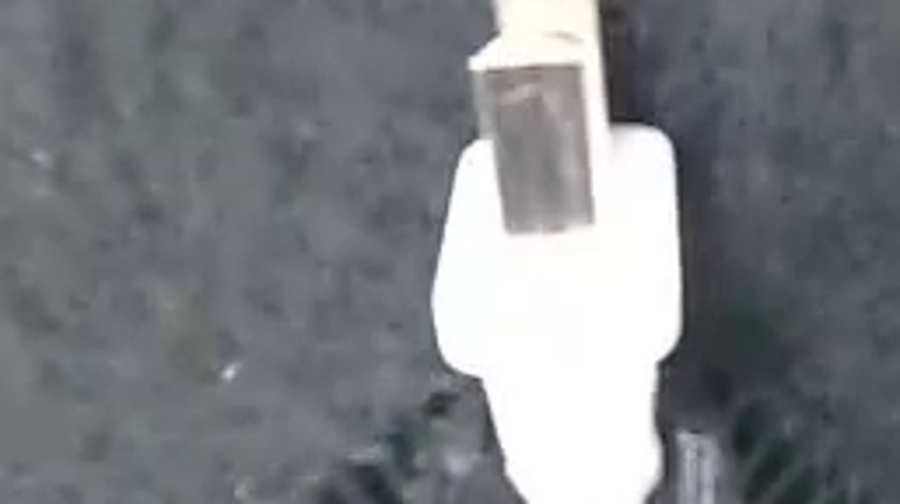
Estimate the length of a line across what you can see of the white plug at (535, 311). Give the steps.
True size ≈ 1.5 cm
Opposite edges: (435, 311), (681, 311)
Apparent size = 681 - 435 = 246 px
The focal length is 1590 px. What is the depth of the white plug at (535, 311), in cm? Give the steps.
Depth = focal length · true size / apparent size = 1590 · 1.5 / 246 = 9.7 cm
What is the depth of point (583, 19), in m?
0.099
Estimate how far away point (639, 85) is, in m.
0.105
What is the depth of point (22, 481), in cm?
11.7
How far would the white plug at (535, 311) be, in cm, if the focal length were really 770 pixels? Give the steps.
Depth = focal length · true size / apparent size = 770 · 1.5 / 246 = 4.7 cm
